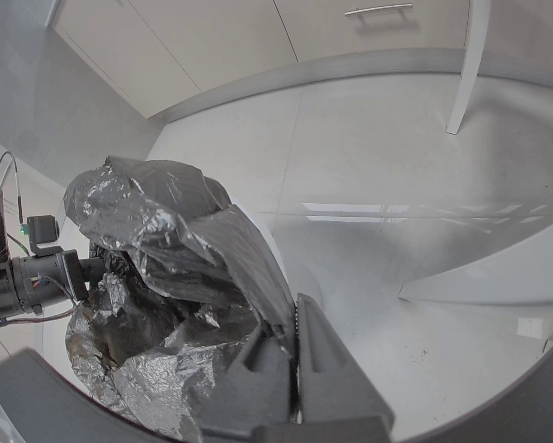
Question: In this picture, how far from the camera is the surface at 339,252 (centimetres)?
Answer: 34.7

Question: What's the camera depth reading for the surface at 140,117 (centimetres)?
Answer: 74.9

Question: 18 cm — is the surface at 415,264 closer than that to the camera? Write 1 for yes and 0 for no.
Answer: 0

